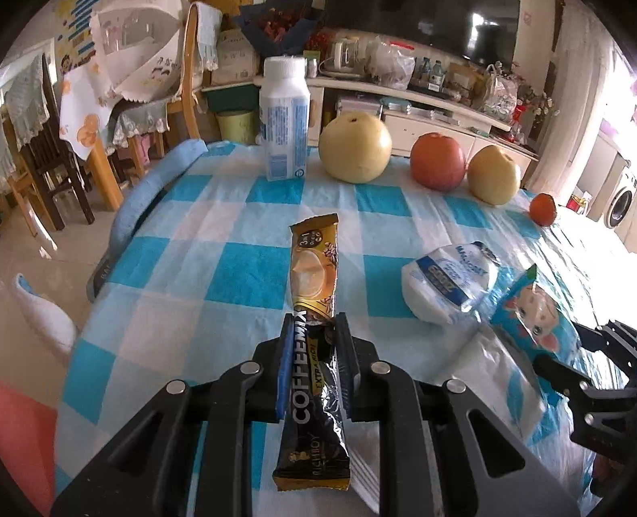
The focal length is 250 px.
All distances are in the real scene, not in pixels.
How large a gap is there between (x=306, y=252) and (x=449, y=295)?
100 mm

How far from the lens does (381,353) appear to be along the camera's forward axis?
14.1 centimetres

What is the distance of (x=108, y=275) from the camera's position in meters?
0.162

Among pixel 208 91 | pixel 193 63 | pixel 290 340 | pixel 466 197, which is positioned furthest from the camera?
pixel 208 91

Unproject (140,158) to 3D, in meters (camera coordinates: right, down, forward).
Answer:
(-1.042, -0.588, 1.083)

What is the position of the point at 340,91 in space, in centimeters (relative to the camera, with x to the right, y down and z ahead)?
(10.9, -82.9, 101.5)

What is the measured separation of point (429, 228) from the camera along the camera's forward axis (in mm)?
225

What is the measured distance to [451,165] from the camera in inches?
9.64

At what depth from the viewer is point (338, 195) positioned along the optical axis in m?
0.251

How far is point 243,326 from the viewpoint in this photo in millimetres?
147

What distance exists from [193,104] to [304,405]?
4.317 feet

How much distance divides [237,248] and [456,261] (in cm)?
17.4

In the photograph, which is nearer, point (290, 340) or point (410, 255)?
point (290, 340)

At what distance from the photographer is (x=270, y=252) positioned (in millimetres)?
191

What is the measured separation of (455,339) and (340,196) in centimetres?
17.4

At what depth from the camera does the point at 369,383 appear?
7.4cm

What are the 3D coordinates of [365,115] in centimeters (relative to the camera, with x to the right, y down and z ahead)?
(5.1, -15.4, 23.1)

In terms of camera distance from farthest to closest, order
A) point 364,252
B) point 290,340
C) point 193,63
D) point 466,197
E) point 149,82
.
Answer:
point 193,63
point 149,82
point 466,197
point 364,252
point 290,340

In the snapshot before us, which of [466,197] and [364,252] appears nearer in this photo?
[364,252]

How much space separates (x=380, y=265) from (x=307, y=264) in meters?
0.076

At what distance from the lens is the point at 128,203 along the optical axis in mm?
210

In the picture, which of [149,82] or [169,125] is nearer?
[149,82]

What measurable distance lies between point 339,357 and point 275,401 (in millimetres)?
37
